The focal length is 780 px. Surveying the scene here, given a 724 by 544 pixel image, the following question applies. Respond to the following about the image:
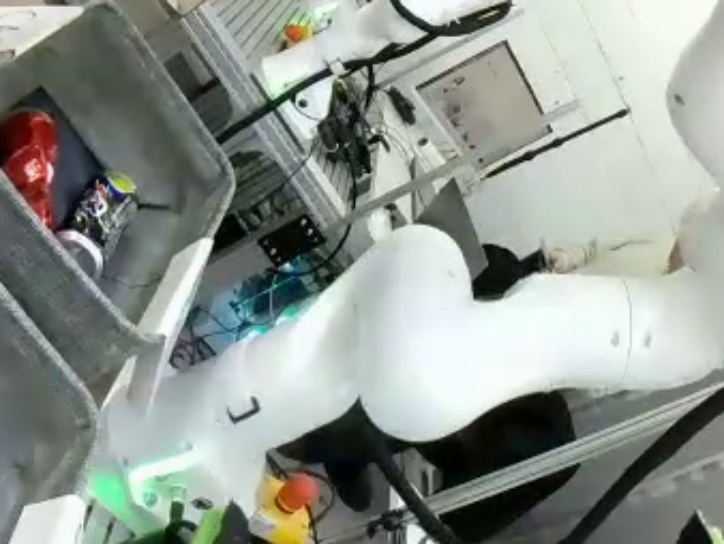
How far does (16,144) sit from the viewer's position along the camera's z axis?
1.829 feet

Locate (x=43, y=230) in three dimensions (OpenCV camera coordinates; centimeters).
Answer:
(-17.6, -2.6, 40.6)

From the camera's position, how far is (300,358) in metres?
0.612

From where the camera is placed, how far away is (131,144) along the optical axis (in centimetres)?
68.0

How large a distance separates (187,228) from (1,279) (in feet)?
0.857

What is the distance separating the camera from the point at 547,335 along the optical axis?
59.5 centimetres

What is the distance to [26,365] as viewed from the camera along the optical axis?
405mm

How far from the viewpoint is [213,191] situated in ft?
2.273

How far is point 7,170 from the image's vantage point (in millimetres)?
541

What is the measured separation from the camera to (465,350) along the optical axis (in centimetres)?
58.6

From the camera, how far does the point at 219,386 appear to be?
626 millimetres

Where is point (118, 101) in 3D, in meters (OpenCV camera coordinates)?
(-0.220, -0.156, 0.672)

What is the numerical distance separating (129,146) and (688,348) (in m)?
0.514

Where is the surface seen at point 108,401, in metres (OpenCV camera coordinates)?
(-0.154, 0.076, 0.448)
